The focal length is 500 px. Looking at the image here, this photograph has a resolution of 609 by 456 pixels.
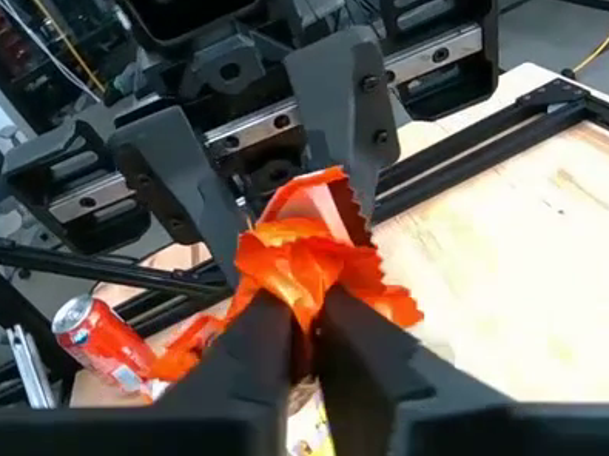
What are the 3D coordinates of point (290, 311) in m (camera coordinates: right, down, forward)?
(-0.003, 0.015, 0.090)

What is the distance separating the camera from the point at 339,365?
0.084 metres

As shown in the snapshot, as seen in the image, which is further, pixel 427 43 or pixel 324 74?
pixel 427 43

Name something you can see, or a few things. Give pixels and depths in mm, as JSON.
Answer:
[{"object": "packet", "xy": [296, 254], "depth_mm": 103}]

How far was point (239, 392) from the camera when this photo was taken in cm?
6.1

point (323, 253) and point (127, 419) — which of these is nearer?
point (127, 419)

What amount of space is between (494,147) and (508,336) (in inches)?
10.75

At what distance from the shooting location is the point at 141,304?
0.678 meters

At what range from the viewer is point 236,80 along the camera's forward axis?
0.591 ft

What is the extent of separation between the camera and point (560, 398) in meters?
0.397

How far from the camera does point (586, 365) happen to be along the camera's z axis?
40.8 centimetres

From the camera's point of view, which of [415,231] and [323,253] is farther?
[415,231]

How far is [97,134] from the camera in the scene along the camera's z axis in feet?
0.607

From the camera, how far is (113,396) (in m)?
0.589

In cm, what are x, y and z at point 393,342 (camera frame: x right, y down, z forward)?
(1.3, 1.7, 7.7)

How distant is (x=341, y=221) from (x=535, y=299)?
412 mm

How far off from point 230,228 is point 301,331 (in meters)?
0.060

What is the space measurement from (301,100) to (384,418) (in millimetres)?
115
